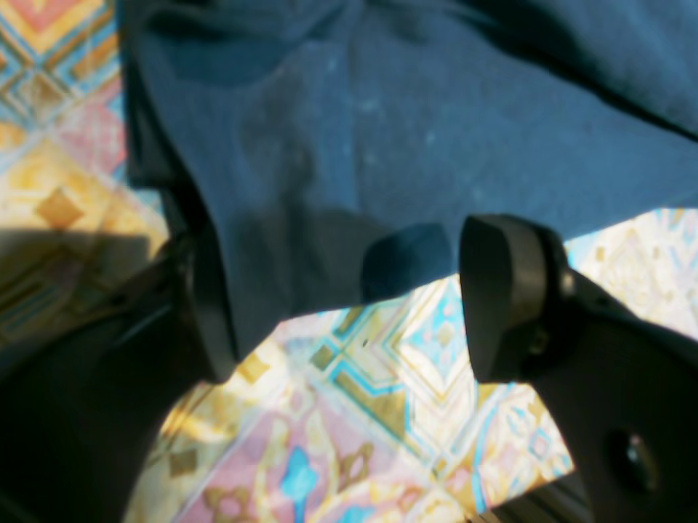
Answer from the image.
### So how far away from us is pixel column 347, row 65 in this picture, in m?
approx. 0.107m

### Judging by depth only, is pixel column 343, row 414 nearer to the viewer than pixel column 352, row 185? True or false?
false

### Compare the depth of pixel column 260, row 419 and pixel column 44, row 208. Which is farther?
pixel column 260, row 419

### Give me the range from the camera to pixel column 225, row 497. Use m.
approx. 0.124m

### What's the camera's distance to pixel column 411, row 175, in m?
approx. 0.120m

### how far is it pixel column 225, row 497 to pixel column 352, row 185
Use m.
approx. 0.103m

